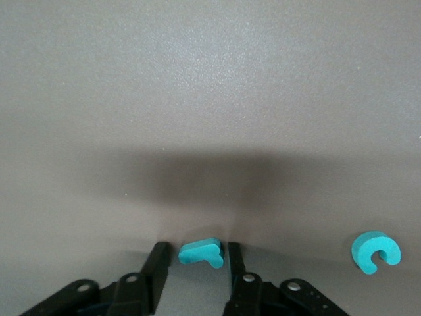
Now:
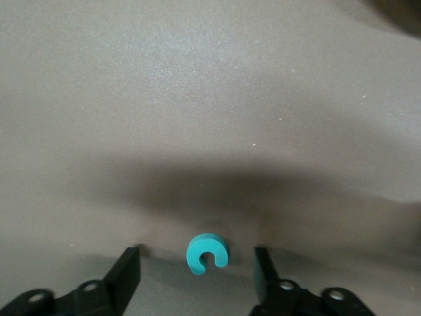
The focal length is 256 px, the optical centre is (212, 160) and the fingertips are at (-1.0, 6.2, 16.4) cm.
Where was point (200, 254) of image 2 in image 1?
[373, 252]
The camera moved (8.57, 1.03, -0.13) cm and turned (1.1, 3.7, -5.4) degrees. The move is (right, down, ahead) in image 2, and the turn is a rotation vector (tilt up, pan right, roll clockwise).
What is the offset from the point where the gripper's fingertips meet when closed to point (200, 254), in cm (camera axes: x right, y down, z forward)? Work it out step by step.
In image 1: (373, 252)
Lens distortion: small
Without the rotation = (373, 252) rotated by (-1.1, -3.7, 5.4) degrees = (343, 268)
Parallax in x = 343 − 200 = 143 px
Pixels from centre = 343 − 212 = 131 px
Depth = (focal length × move right − pixels from centre × move ahead) ÷ parallax = (256 × 8.57 − 131 × (-0.13)) ÷ 143 = (2193.92 − (-17.03)) ÷ 143 = 2210.95 ÷ 143 = 15.5 cm
Right of the camera = (x − centre x) × depth ÷ focal length = (200 − 212) × 15.5 ÷ 256 = -0.7 cm
Down from the camera = (y − centre y) × depth ÷ focal length = (254 − 160) × 15.5 ÷ 256 = 5.7 cm
From the fingertips = (right, down, depth) − fingertips = (-0.7, 5.7, 15.5) − (-1.0, 6.2, 16.4) = (0.3, -0.5, -0.9) cm
Between the fingers? yes
